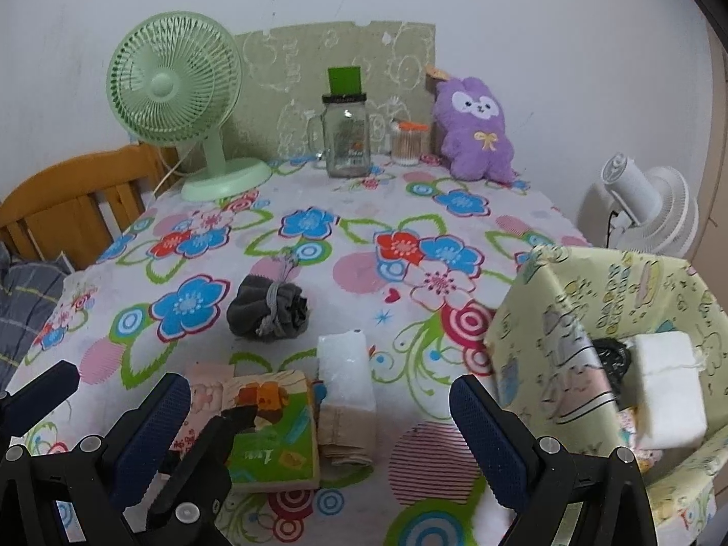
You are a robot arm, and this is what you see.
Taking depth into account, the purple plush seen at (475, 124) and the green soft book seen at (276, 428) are 53cm apart.
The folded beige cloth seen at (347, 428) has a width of 3cm.
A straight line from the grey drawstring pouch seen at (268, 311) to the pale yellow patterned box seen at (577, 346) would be 19cm long.
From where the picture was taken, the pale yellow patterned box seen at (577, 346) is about 10cm away.
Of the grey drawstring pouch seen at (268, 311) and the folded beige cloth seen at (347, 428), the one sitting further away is the grey drawstring pouch.
